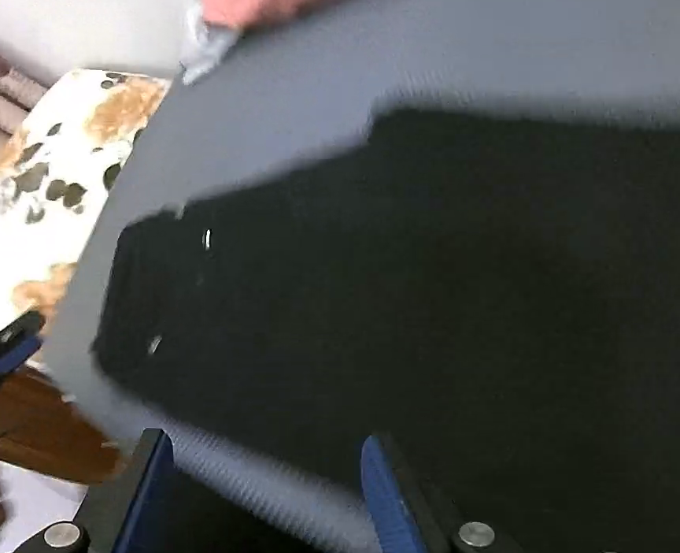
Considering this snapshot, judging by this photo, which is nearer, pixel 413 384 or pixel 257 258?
pixel 413 384

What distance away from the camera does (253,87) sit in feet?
1.670

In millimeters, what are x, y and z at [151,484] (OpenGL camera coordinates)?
(-36, -41, -84)

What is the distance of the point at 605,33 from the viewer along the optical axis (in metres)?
0.224

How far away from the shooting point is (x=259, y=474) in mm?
235

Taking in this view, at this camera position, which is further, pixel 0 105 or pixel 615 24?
pixel 0 105

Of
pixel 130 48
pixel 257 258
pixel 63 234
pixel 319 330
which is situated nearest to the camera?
pixel 319 330

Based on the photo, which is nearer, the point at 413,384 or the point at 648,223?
the point at 648,223

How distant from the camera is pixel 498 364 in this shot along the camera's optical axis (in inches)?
7.18

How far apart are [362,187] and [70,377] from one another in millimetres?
421

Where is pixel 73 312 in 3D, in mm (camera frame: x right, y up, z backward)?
(-354, -44, -578)

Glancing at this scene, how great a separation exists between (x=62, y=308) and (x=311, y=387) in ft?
1.790

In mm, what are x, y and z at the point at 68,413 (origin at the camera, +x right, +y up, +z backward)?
(-709, -356, -1097)

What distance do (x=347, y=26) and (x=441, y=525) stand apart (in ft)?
1.479

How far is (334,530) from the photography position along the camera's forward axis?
196 mm

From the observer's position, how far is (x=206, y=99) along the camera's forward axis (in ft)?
1.955

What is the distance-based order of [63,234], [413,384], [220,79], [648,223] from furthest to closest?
[63,234] → [220,79] → [413,384] → [648,223]

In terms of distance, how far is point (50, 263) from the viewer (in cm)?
67.3

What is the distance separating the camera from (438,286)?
0.213 meters

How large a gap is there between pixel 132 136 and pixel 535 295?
0.753 metres

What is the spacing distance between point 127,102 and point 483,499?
86.9 cm

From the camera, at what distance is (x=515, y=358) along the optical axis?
0.179 m

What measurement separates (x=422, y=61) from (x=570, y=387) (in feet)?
0.827
